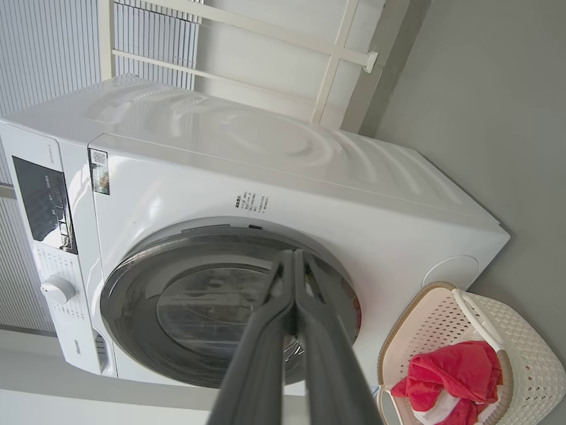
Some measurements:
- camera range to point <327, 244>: 49.0 centimetres
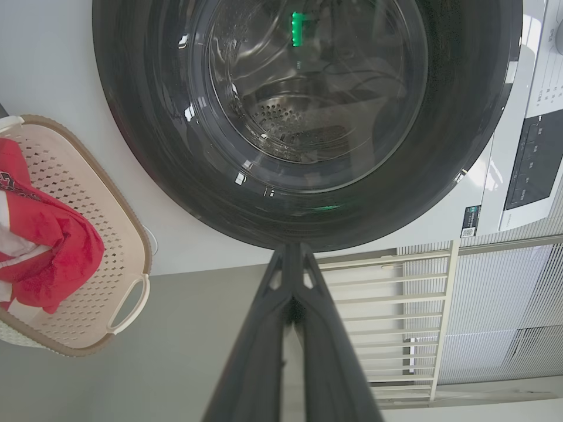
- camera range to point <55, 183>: 45.8 centimetres
